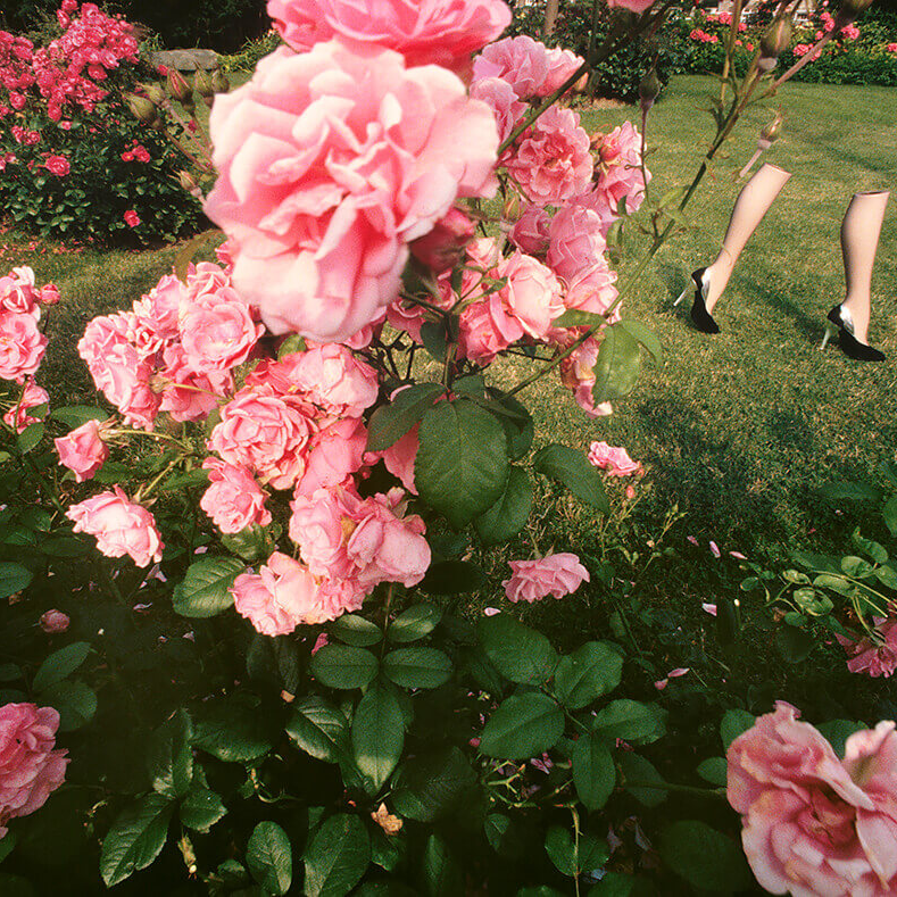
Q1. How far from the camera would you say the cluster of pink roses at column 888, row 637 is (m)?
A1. around 0.568 m

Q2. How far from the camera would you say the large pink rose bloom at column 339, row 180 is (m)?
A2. around 0.248 m

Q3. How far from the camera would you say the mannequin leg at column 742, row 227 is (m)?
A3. around 1.547 m

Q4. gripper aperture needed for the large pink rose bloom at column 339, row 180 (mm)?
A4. around 91 mm

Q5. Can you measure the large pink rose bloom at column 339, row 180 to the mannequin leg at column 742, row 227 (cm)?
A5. around 154.1 cm

